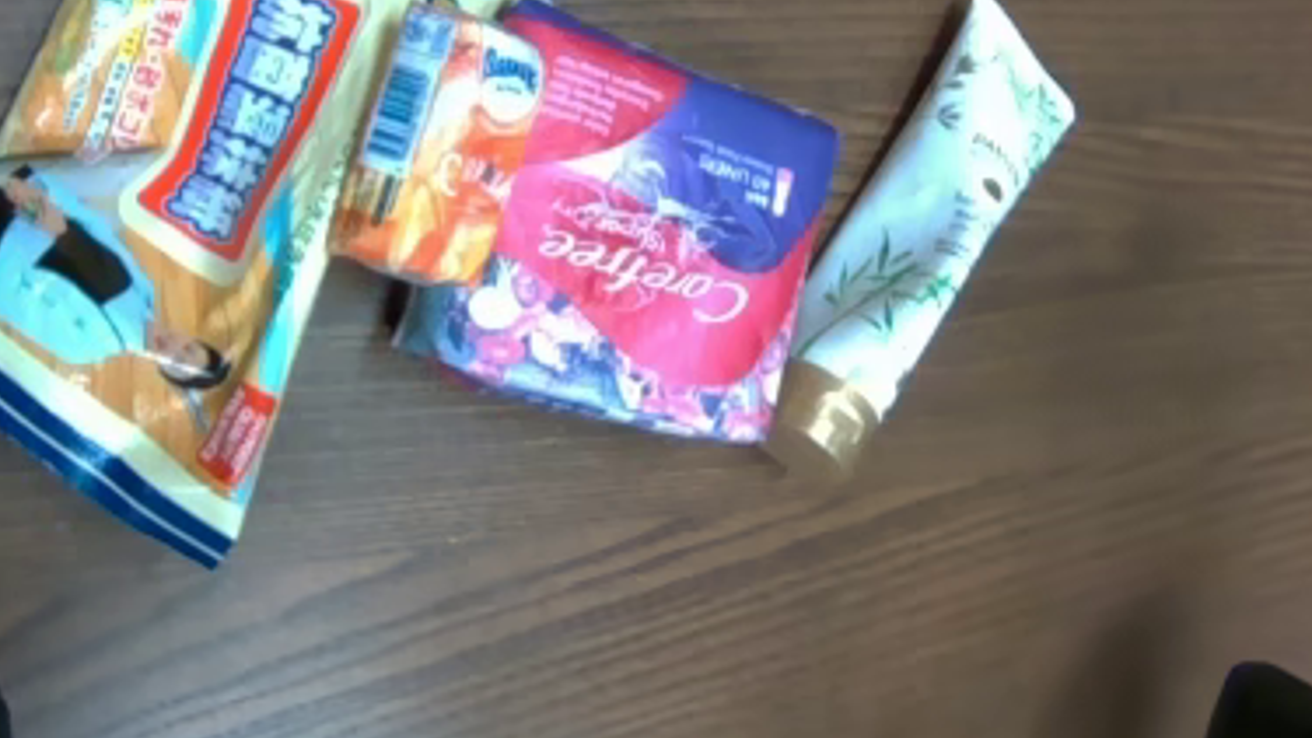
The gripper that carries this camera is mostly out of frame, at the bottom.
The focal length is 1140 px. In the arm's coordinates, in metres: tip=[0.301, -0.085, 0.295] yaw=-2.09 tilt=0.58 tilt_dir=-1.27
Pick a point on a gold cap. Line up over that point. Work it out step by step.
Gold cap: at (827, 414)
Going straight down, the gripper lands at: (218, 406)
Offset right in the image ~ 0.216 m
Offset up in the image ~ -0.010 m
Image right, in the arm's axes = (cos(yaw), sin(yaw)) = (cos(-2.09), sin(-2.09)) = (-0.496, -0.868)
Image up, in the arm's axes = (-sin(yaw), cos(yaw)) = (0.868, -0.496)
Move = offset right * image right + offset up * image up = 0.216 * (-0.496, -0.868) + (-0.010) * (0.868, -0.496) = (-0.116, -0.183) m
Target = tip + move = (0.301, -0.085) + (-0.116, -0.183) = (0.185, -0.268) m
Length of the move = sqrt((-0.116)**2 + (-0.183)**2) = 0.217 m
Lined up before the move (within 0.02 m)? 0.217 >= 0.02, so no
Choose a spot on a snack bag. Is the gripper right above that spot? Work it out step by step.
Snack bag: at (96, 267)
Going straight down, the gripper lands at: (218, 406)
Offset right in the image ~ -0.031 m
Offset up in the image ~ 0.039 m
Image right, in the arm's axes = (cos(yaw), sin(yaw)) = (cos(-2.09), sin(-2.09)) = (-0.496, -0.868)
Image up, in the arm's axes = (-sin(yaw), cos(yaw)) = (0.868, -0.496)
Move = offset right * image right + offset up * image up = -0.031 * (-0.496, -0.868) + 0.039 * (0.868, -0.496) = (0.049, 0.008) m
Target = tip + move = (0.301, -0.085) + (0.049, 0.008) = (0.350, -0.077) m
Length of the move = sqrt(0.049**2 + 0.008**2) = 0.050 m
Lined up (within 0.02 m)? 0.050 >= 0.02, so no
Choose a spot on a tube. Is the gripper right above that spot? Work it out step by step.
Tube: at (988, 124)
Going straight down, the gripper lands at: (218, 406)
Offset right in the image ~ 0.305 m
Offset up in the image ~ 0.103 m
Image right, in the arm's axes = (cos(yaw), sin(yaw)) = (cos(-2.09), sin(-2.09)) = (-0.496, -0.868)
Image up, in the arm's axes = (-sin(yaw), cos(yaw)) = (0.868, -0.496)
Move = offset right * image right + offset up * image up = 0.305 * (-0.496, -0.868) + 0.103 * (0.868, -0.496) = (-0.062, -0.316) m
Target = tip + move = (0.301, -0.085) + (-0.062, -0.316) = (0.239, -0.401) m
Length of the move = sqrt((-0.062)**2 + (-0.316)**2) = 0.322 m
Lined up (within 0.02 m)? 0.322 >= 0.02, so no
